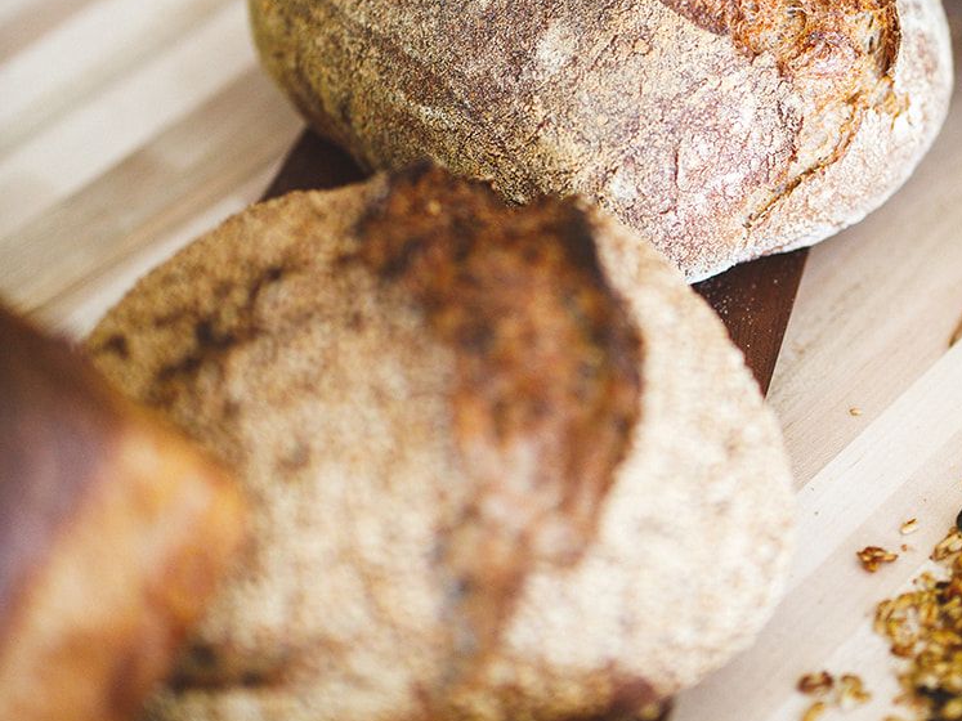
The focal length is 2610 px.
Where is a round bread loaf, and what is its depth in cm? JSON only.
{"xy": [450, 479], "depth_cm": 80.3}
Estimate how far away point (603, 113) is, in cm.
94.0
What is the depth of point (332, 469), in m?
0.806
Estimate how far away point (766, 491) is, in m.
0.847
